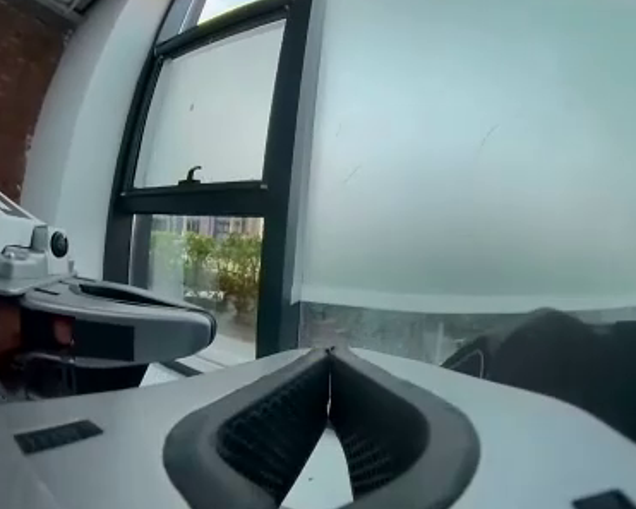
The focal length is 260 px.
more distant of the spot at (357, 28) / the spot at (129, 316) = the spot at (357, 28)
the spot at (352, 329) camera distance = 0.765 m
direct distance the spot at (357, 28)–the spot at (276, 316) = 1.048 m
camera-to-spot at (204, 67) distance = 0.979 m
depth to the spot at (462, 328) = 0.656 m
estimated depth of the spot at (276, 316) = 0.714 m
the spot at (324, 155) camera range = 0.786 m
